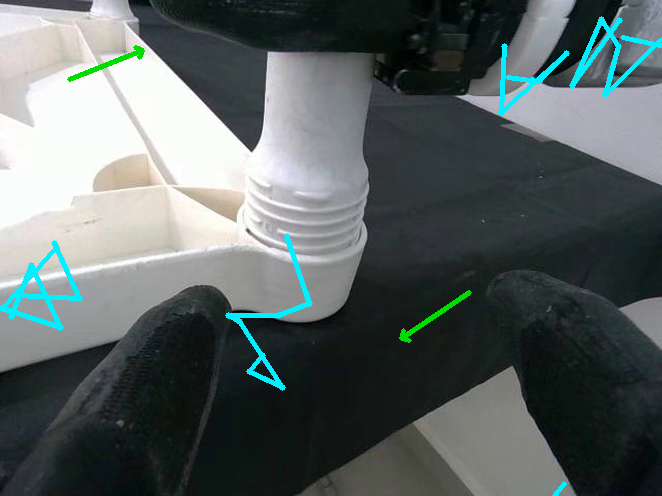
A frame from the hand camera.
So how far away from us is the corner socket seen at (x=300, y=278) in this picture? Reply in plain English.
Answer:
The z-distance from the camera to the corner socket seen at (x=300, y=278) is 19.5 cm.
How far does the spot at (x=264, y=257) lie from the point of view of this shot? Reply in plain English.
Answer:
The spot at (x=264, y=257) sits 18.8 cm from the camera.
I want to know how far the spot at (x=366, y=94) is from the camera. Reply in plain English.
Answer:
The spot at (x=366, y=94) has a depth from the camera of 15.9 cm.
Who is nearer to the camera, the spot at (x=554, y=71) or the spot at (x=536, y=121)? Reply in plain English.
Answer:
Of the spot at (x=554, y=71) and the spot at (x=536, y=121), the camera is closer to the spot at (x=554, y=71).
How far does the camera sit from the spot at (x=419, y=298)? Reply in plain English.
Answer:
Along the camera's viewing axis, the spot at (x=419, y=298) is 25.5 cm out.
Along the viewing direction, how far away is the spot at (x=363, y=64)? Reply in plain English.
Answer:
The depth at the spot at (x=363, y=64) is 14.4 cm.
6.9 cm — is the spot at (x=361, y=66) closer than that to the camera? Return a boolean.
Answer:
False
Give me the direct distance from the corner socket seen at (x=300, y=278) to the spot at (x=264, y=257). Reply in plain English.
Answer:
A string stretched from the corner socket seen at (x=300, y=278) to the spot at (x=264, y=257) would measure 2.0 cm.
